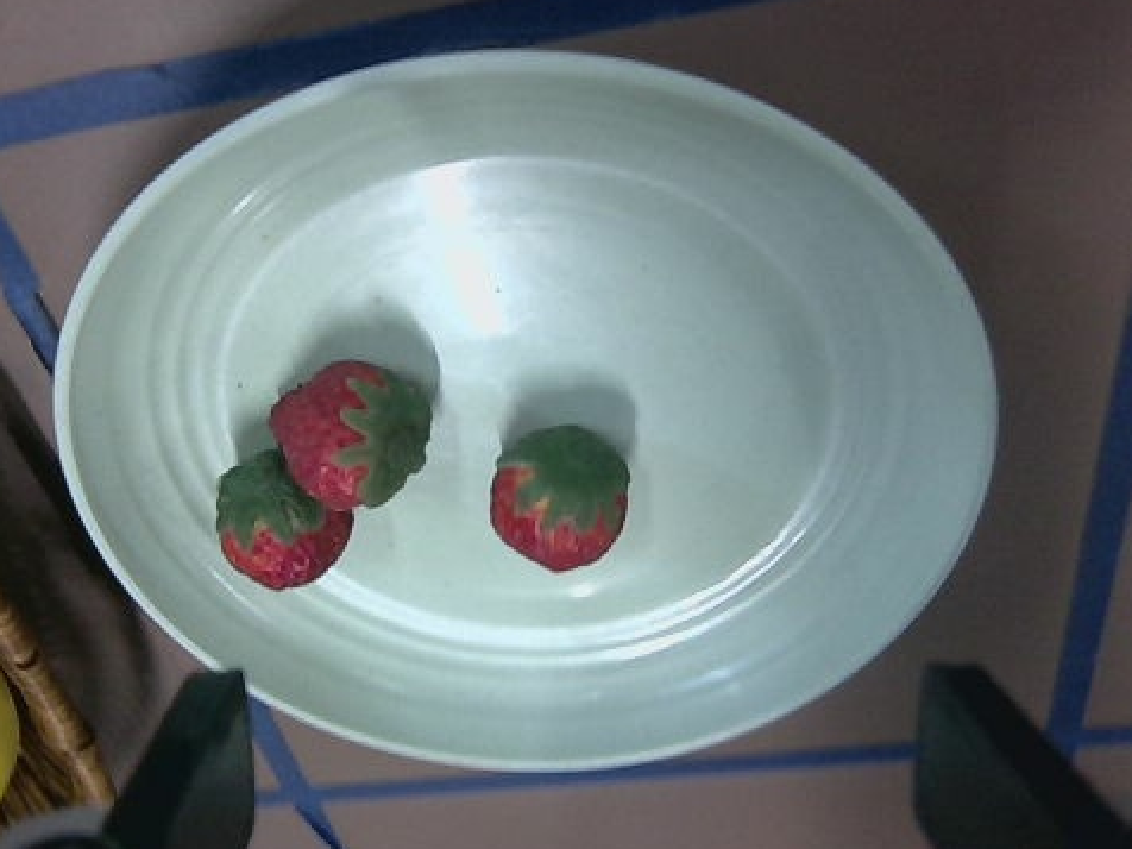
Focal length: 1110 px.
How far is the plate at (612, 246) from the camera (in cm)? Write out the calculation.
Actual span ≈ 18.9 cm
Edges: (55, 410), (995, 410)
Apparent span = 995 - 55 = 940 px
Distance from the camera = focal length * actual span / apparent span = 1110 * 18.9 / 940 = 22.3 cm
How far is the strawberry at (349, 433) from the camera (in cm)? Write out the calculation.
Actual span ≈ 3.1 cm
Edges: (299, 484), (403, 380)
Apparent span = sqrt((403 - 299)^2 + (484 - 380)^2) = 147 px
Distance from the camera = focal length * actual span / apparent span = 1110 * 3.1 / 147 = 23.4 cm
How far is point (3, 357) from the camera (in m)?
0.253
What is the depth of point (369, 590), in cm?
28.7
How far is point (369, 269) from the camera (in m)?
0.225
